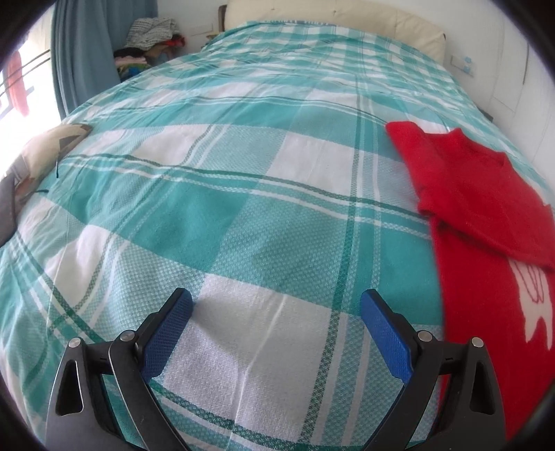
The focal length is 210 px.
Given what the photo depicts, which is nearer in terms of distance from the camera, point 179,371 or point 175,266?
point 179,371

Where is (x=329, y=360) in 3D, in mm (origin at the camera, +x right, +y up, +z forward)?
(28, -66, 92)

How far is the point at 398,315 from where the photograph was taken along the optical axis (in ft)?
0.258

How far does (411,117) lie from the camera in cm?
27.3

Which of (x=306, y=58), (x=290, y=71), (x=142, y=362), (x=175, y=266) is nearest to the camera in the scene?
(x=142, y=362)

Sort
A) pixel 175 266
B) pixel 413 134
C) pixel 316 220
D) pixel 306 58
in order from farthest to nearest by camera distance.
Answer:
pixel 306 58, pixel 413 134, pixel 316 220, pixel 175 266

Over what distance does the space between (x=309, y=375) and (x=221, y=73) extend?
610 millimetres

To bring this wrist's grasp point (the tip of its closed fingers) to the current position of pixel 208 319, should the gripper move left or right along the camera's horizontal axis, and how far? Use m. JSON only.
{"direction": "left", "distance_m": 0.036}

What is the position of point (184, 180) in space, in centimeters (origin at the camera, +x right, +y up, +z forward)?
(-8.2, 4.5, 17.8)

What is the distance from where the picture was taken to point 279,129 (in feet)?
0.728

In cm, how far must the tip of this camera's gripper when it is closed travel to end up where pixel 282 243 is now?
2.7

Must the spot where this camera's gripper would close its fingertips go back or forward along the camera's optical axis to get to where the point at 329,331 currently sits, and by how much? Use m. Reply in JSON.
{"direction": "back", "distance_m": 0.028}

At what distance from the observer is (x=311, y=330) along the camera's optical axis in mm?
102

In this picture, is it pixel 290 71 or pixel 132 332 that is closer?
pixel 132 332

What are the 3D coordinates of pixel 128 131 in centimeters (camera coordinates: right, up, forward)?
(-23.7, 16.0, 25.9)

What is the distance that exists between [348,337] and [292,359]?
0.107 feet

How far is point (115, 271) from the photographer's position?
122 mm

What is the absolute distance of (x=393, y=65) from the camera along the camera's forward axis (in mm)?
745

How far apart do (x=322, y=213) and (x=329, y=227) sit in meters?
0.014

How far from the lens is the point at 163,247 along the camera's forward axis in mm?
134

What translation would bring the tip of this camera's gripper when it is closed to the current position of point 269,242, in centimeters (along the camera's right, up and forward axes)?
(-0.3, 2.7, 0.6)

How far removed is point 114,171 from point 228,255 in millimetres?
194

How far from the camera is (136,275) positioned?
12.1 cm

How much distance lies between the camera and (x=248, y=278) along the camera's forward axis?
12.0 cm

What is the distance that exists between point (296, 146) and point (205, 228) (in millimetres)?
124

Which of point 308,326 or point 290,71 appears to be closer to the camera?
point 308,326

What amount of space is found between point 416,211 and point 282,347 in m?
0.153
